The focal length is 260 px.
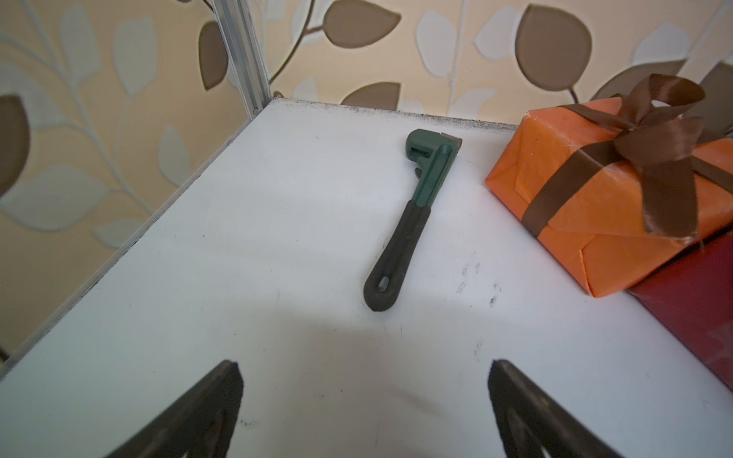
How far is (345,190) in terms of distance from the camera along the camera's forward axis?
0.283 meters

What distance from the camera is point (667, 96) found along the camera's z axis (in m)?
0.233

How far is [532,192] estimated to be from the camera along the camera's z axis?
8.77 inches

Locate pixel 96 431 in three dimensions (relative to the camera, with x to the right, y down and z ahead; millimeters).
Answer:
(-159, 112, 150)

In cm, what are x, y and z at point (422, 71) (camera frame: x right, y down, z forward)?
(8.8, -22.7, 39.3)

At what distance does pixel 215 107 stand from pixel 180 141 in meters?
0.072

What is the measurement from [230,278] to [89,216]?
0.170m

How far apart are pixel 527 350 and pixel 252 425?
182 millimetres

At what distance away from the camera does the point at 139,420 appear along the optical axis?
154 mm

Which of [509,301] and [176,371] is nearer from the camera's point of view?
[176,371]

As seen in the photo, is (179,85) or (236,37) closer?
(179,85)

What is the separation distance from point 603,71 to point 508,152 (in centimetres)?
24.6

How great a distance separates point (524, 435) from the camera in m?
0.077

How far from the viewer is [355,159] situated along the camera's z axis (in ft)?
1.055

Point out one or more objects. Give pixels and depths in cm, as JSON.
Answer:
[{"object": "green wrench", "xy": [412, 214], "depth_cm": 23.8}, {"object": "brown bow", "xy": [654, 139], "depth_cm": 14.8}]

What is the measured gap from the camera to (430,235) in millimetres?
239

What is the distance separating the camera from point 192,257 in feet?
0.748

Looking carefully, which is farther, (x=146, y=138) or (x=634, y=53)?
(x=634, y=53)
